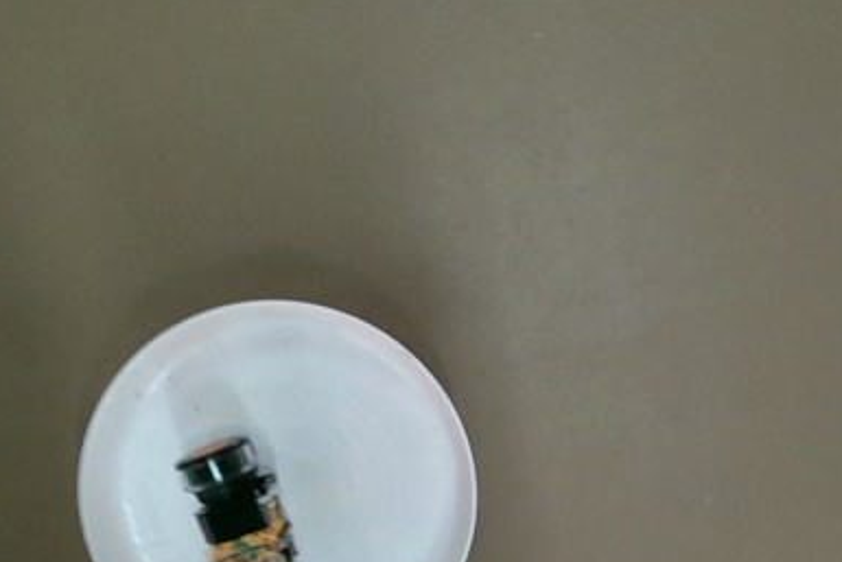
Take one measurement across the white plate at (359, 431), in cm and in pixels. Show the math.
True span ~ 18.7 cm
Edges: (79, 493), (475, 493)
Span in pixels = 475 - 79 = 396 px
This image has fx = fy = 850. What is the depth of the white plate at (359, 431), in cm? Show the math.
Distance = focal length * true span / span in pixels = 850 * 18.7 / 396 = 40.1 cm
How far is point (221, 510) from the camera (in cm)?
38.3
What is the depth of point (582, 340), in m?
0.414
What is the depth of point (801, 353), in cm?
42.0
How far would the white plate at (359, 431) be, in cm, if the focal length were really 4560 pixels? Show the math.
Distance = focal length * true span / span in pixels = 4560 * 18.7 / 396 = 215.3 cm
